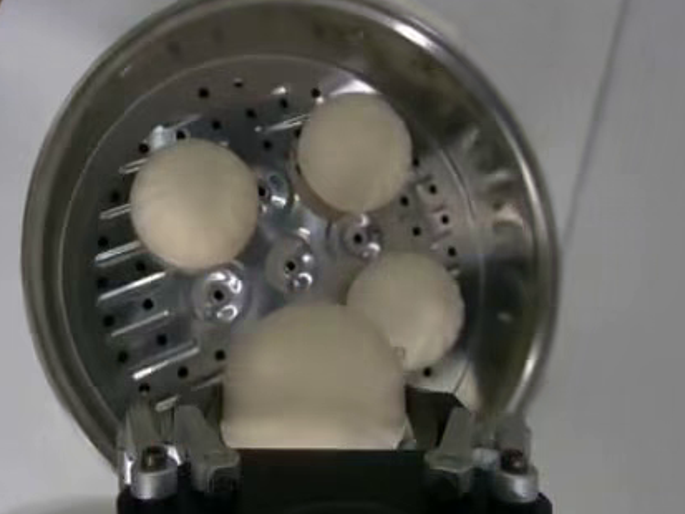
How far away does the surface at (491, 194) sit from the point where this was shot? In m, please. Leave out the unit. 0.355
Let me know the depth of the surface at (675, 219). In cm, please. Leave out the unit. 64.1
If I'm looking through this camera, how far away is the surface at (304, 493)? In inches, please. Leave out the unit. 5.7
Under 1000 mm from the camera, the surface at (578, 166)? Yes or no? Yes.
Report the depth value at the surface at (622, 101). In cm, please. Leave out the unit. 64.0
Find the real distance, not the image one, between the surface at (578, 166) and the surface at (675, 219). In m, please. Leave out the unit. 0.128
